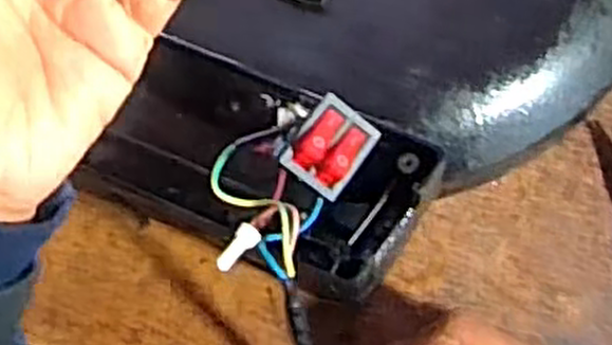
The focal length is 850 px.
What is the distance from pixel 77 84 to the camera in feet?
0.963

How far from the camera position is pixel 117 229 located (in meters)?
0.446

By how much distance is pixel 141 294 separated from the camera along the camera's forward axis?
17.21 inches

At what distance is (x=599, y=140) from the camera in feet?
1.449

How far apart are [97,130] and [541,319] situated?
236 millimetres

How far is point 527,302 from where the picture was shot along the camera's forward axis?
0.416 m

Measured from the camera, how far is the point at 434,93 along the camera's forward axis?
0.372 m

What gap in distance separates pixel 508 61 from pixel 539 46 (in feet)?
0.051

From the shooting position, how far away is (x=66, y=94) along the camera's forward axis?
0.292 meters

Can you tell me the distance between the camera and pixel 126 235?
44.5 centimetres

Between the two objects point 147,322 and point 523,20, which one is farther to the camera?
point 147,322

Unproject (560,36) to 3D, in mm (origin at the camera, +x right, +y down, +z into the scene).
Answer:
(113, -60, 371)

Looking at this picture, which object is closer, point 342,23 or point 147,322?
point 342,23

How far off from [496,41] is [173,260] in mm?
192

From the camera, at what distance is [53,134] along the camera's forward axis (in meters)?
0.292

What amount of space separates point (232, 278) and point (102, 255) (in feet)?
0.235

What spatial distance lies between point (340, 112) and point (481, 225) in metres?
0.153

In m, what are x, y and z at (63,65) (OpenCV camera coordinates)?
(-0.082, -0.036, 0.293)

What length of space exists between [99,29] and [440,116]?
153mm

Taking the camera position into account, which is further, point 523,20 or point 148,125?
point 148,125

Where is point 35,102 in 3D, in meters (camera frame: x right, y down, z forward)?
(-0.090, -0.023, 0.288)
